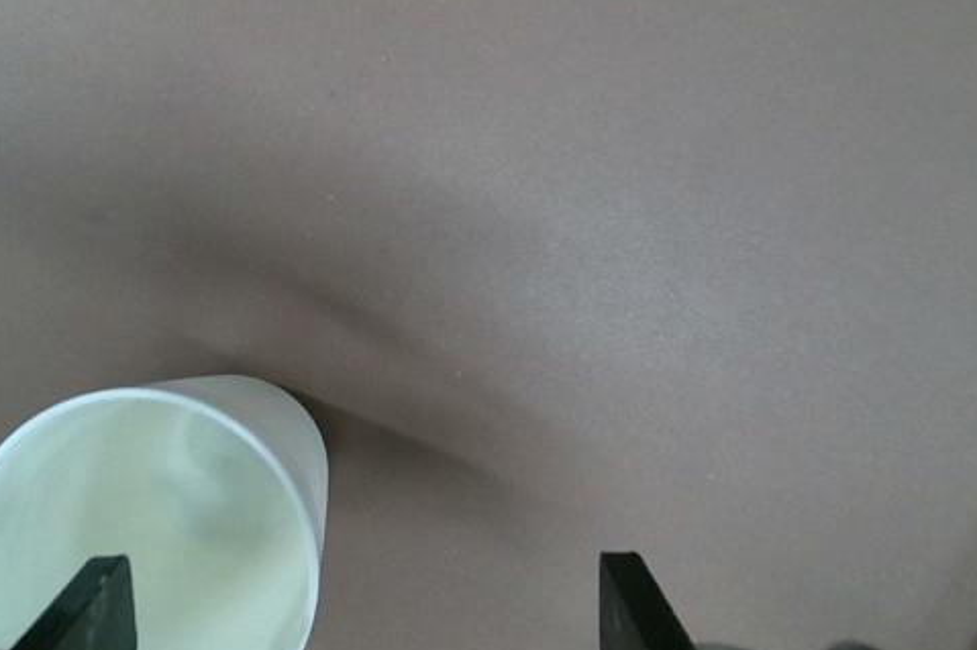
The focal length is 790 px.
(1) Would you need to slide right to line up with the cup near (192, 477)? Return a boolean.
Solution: False
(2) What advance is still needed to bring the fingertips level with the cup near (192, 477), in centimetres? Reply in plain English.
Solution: Moving straight along its axis, the tool tip reaches the level of the cup near (192, 477) after 6.8 cm.
